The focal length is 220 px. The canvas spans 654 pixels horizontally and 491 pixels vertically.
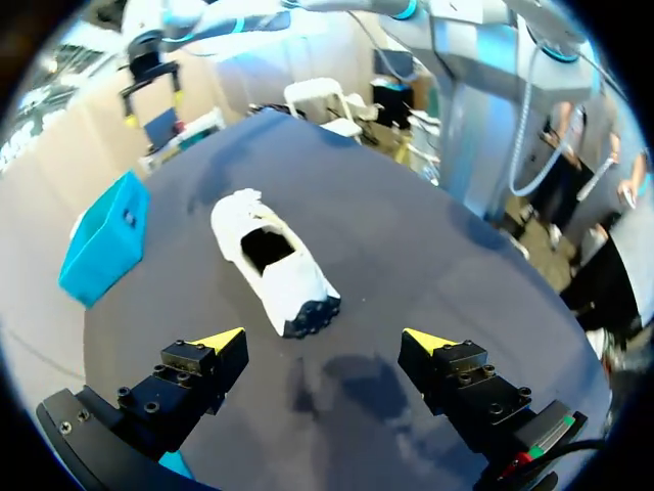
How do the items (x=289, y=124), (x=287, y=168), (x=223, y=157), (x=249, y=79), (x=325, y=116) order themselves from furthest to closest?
(x=325, y=116)
(x=249, y=79)
(x=289, y=124)
(x=223, y=157)
(x=287, y=168)

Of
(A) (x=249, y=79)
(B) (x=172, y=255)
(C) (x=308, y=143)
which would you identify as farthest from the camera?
(A) (x=249, y=79)

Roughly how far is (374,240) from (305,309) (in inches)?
7.00

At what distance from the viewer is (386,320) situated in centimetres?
25.5

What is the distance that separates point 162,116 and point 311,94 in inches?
46.92

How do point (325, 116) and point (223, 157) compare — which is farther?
point (325, 116)

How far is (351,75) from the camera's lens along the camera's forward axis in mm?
1815

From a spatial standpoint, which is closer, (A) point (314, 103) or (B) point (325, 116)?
(A) point (314, 103)

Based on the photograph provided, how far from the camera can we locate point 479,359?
5.9 cm

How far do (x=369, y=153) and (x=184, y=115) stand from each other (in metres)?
2.204

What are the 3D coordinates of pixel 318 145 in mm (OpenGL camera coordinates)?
(-18, 289, -548)

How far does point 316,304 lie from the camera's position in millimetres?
206

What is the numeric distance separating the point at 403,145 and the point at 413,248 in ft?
6.983

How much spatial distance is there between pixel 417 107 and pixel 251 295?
2.747m

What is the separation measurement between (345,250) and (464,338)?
0.216 m

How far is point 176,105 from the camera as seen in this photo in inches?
55.89

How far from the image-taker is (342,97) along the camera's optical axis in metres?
1.442

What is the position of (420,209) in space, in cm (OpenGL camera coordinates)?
(17.3, 7.5, -36.1)

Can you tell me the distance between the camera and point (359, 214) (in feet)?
1.215

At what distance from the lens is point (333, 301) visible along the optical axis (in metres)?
0.263

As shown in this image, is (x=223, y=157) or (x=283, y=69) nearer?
(x=223, y=157)

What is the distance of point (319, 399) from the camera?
0.677 feet

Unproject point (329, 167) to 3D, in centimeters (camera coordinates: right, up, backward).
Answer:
(1.1, 19.2, -47.4)
